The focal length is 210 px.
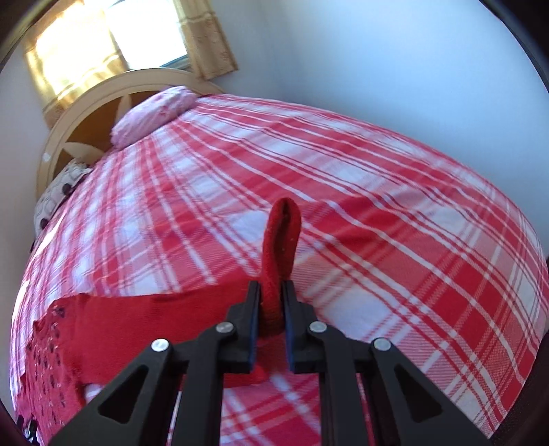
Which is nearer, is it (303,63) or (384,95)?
(384,95)

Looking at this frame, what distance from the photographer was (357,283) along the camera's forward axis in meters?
0.176

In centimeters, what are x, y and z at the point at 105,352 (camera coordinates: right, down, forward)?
(-21.0, 15.3, 17.6)

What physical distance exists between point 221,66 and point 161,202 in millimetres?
1499

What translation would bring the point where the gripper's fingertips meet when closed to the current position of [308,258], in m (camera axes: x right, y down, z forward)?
(0.040, -0.011, 0.082)

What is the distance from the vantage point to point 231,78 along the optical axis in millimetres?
1364

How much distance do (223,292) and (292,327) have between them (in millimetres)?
148

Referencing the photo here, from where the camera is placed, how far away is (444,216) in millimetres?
188

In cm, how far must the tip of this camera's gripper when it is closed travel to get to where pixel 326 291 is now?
7.4

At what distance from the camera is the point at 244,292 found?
20.2 cm

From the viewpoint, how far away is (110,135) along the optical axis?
1.125 metres

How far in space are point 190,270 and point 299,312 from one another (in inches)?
7.76

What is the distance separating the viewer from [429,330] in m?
0.122

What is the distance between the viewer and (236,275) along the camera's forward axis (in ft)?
0.735

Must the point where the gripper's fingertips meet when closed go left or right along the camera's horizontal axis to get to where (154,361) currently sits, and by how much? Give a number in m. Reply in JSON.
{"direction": "left", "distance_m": 0.038}

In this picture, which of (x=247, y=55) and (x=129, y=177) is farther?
(x=247, y=55)

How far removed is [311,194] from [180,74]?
1.588 metres

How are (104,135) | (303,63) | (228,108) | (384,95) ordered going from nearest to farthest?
(228,108) → (384,95) → (104,135) → (303,63)

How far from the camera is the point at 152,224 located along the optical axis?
0.337 metres

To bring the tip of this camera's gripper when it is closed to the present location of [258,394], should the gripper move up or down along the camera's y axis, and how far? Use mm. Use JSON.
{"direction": "down", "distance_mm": 90}

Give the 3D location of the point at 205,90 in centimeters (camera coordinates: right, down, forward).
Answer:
(-48.9, -111.7, 129.3)

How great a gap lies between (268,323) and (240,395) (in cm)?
9.4

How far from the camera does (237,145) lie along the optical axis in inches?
17.59

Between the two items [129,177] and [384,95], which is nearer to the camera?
[129,177]

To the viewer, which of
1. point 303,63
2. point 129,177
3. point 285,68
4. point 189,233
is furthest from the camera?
point 285,68

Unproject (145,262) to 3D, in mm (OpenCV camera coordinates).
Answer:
(-186, 44, 278)

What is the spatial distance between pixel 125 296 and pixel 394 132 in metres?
0.607
